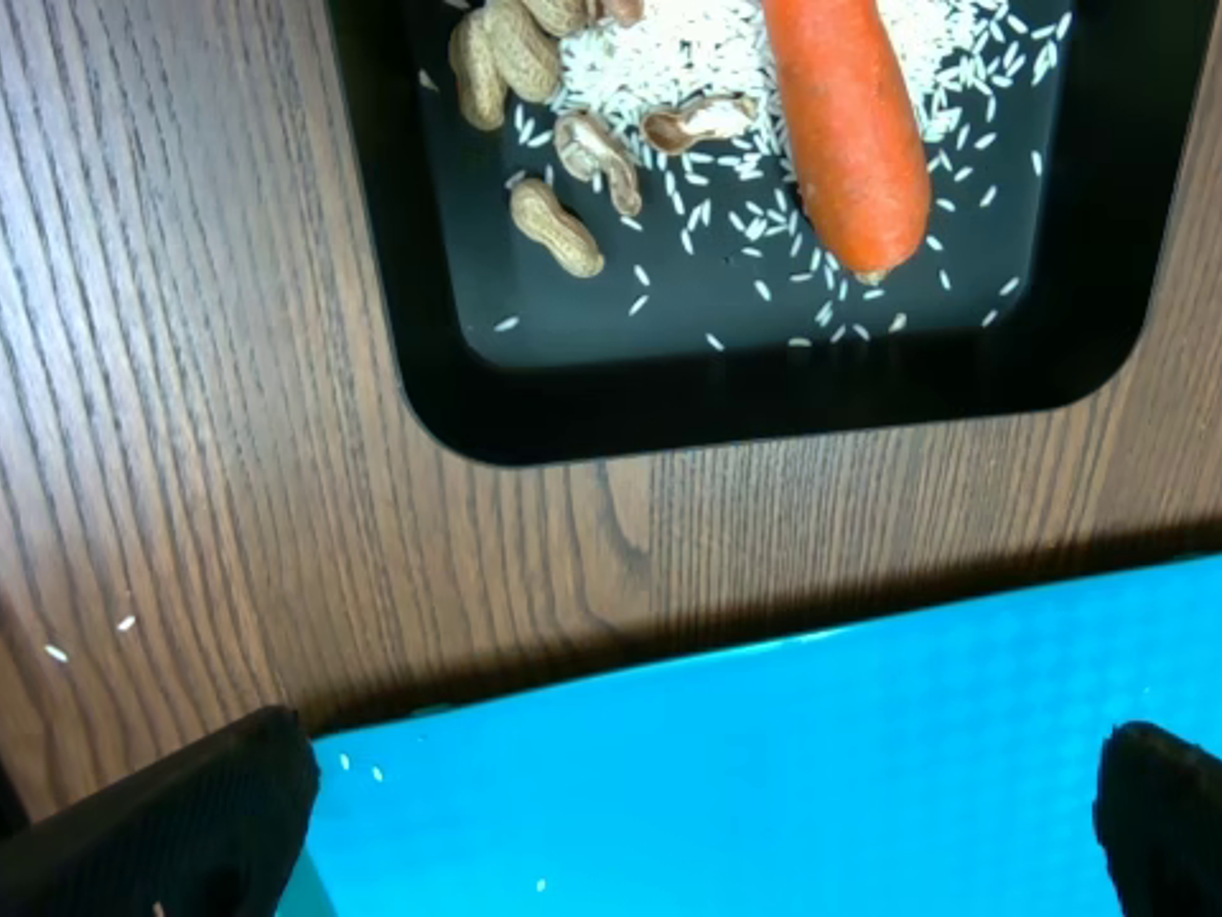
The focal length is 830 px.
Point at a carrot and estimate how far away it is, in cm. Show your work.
Location: (849, 110)
Edge pixels: (793, 145), (916, 121)
Size in pixels = sqrt((916 - 793)**2 + (145 - 121)**2) = 125 px
Actual size ~ 2.9 cm
Depth = focal length * actual size / size in pixels = 830 * 2.9 / 125 = 19.3 cm
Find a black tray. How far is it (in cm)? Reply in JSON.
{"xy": [594, 390], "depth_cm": 22.7}
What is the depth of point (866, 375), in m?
0.235
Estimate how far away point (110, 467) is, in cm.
22.0
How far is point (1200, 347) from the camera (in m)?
0.270
